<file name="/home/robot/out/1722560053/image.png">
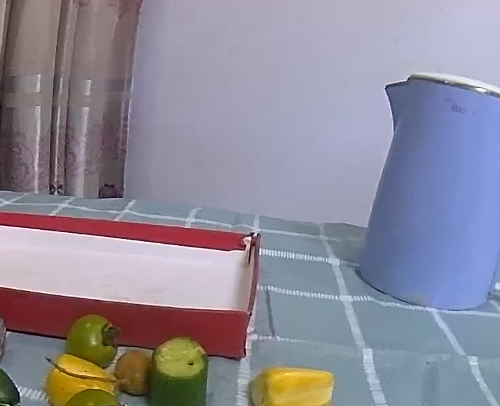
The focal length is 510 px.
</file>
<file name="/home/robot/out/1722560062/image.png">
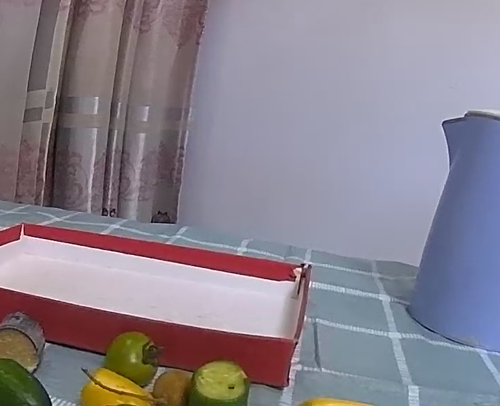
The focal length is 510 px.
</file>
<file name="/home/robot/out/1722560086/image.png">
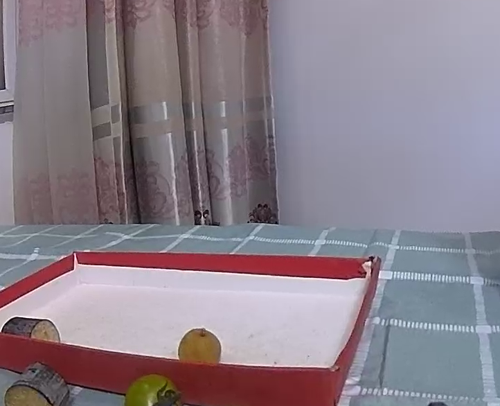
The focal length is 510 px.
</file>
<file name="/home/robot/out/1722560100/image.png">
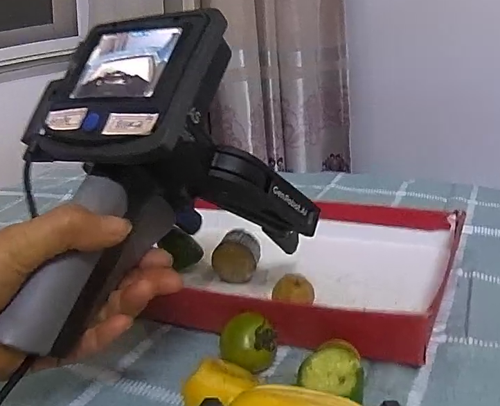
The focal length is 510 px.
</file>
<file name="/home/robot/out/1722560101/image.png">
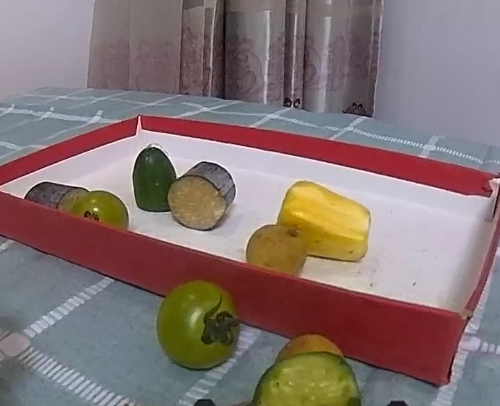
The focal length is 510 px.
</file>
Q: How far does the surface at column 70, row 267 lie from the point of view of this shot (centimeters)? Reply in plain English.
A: The camera depth at the surface at column 70, row 267 is 27.9 cm.
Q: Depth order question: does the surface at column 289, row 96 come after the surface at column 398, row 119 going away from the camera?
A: no
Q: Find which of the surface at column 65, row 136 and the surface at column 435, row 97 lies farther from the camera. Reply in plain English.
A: Of the surface at column 65, row 136 and the surface at column 435, row 97, the one with the larger depth is the surface at column 435, row 97.
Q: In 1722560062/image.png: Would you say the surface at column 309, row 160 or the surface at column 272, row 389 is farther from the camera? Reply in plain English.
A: Between the surface at column 272, row 389 and the surface at column 309, row 160, the one that lies farther from the camera is the surface at column 309, row 160.
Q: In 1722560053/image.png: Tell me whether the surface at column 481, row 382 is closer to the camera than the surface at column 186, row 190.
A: yes
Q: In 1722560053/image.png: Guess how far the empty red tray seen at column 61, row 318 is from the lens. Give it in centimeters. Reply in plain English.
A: The camera is separated from the empty red tray seen at column 61, row 318 by 33.5 cm.
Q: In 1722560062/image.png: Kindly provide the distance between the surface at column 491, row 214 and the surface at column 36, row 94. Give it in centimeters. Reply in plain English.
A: The estimated distance from the surface at column 36, row 94 to the surface at column 491, row 214 is 91.3 cm.
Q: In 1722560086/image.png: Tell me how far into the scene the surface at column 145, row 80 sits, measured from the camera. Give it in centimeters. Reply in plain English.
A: Along the camera's viewing axis, the surface at column 145, row 80 is 105.0 cm out.
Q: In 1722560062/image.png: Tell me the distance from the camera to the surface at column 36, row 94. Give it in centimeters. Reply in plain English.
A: The camera's distance to the surface at column 36, row 94 comes out to 101.3 cm.
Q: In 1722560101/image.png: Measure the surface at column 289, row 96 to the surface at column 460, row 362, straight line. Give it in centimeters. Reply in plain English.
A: The segment joining the surface at column 289, row 96 and the surface at column 460, row 362 has a length of 94.2 cm.
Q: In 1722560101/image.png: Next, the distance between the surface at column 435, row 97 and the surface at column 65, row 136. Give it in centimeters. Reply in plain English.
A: The distance of the surface at column 435, row 97 from the surface at column 65, row 136 is about 95.9 cm.
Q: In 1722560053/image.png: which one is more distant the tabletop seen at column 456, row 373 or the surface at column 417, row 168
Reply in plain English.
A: Seen from the camera, of the tabletop seen at column 456, row 373 and the surface at column 417, row 168 the further one is the surface at column 417, row 168.
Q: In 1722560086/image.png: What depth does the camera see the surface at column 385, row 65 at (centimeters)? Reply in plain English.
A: The surface at column 385, row 65 is at a depth of 123.5 cm.
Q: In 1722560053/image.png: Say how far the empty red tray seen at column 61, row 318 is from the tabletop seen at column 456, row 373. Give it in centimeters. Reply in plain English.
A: The empty red tray seen at column 61, row 318 and the tabletop seen at column 456, row 373 sit about 29.4 cm from each other.
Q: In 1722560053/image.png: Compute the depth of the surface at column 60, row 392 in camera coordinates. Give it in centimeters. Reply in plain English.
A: The surface at column 60, row 392 sits 25.8 cm from the camera.
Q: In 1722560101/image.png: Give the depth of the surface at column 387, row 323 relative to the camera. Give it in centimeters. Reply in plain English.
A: The camera's distance to the surface at column 387, row 323 comes out to 18.5 cm.
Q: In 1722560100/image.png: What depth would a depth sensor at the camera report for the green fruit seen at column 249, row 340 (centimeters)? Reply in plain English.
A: The green fruit seen at column 249, row 340 sits 28.2 cm from the camera.
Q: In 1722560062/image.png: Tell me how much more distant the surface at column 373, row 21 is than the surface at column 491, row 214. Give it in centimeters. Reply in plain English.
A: Depth-wise, the surface at column 373, row 21 exceeds the surface at column 491, row 214 by 79.0 cm.
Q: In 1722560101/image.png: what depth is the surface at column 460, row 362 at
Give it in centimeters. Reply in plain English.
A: Relative to the camera, the surface at column 460, row 362 sits at a depth of 20.2 cm.
